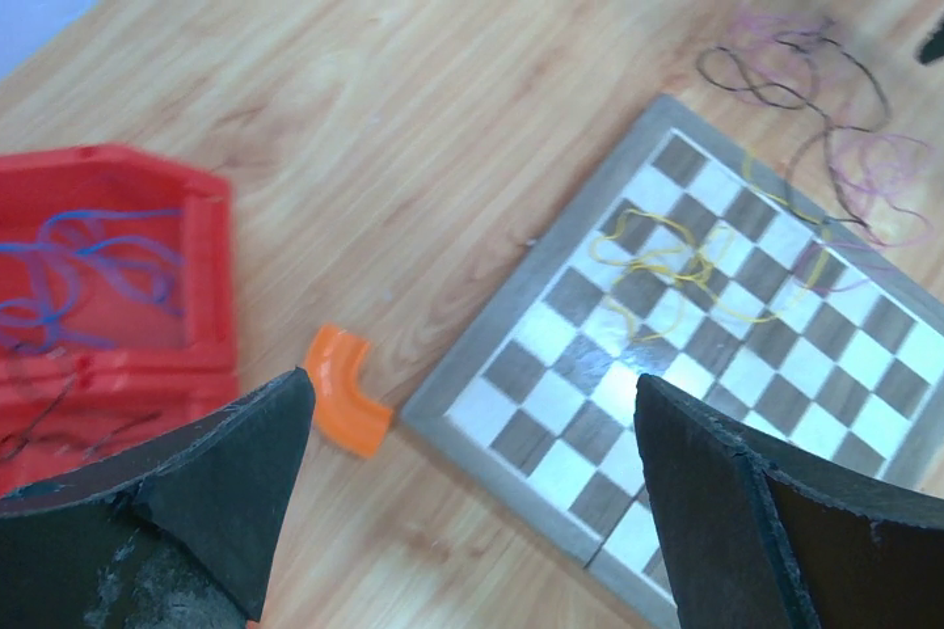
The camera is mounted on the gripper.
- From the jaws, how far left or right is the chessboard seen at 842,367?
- right by 24.1 centimetres
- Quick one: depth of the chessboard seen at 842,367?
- 36.7 centimetres
